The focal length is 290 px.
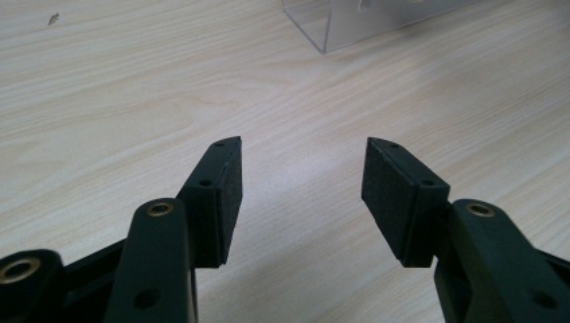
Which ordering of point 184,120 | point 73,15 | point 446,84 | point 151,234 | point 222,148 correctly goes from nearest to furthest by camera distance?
point 151,234 < point 222,148 < point 184,120 < point 446,84 < point 73,15

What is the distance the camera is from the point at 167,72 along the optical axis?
0.664 ft

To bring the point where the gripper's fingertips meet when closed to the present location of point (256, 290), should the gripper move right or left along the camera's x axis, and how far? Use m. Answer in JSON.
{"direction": "left", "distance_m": 0.023}

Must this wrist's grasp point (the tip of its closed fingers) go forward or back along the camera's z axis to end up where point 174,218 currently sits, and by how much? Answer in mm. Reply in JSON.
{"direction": "back", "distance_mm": 41}

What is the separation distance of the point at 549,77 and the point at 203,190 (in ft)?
0.867

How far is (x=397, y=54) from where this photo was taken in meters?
0.220

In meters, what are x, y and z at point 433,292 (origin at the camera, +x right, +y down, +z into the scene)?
(0.068, 0.060, 0.133)

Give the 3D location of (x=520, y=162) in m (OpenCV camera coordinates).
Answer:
(0.141, 0.000, 0.173)

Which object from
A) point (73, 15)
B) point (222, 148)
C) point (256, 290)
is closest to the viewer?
point (222, 148)

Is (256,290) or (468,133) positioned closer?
(256,290)

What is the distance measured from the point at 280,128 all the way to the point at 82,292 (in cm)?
13.4

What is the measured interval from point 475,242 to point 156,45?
23.2 cm

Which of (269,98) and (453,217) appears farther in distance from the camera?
(269,98)

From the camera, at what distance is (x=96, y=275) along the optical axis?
6.6cm

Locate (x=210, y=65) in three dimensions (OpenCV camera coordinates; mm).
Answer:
(-53, -69, 207)

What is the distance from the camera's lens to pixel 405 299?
13.1 cm

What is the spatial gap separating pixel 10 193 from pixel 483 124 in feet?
0.910

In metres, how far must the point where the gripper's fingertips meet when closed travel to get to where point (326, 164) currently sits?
0.057

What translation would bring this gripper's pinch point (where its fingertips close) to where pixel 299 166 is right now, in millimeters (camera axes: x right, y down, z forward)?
(-2, 1, 54)

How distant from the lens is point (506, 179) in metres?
0.166

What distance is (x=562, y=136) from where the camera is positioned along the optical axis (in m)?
0.184

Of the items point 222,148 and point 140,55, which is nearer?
point 222,148

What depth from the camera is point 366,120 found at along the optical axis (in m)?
0.185

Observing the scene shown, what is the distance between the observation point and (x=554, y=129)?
18.7 centimetres

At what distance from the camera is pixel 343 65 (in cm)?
21.2

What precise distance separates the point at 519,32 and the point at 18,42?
15.42 inches

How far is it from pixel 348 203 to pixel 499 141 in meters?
0.108
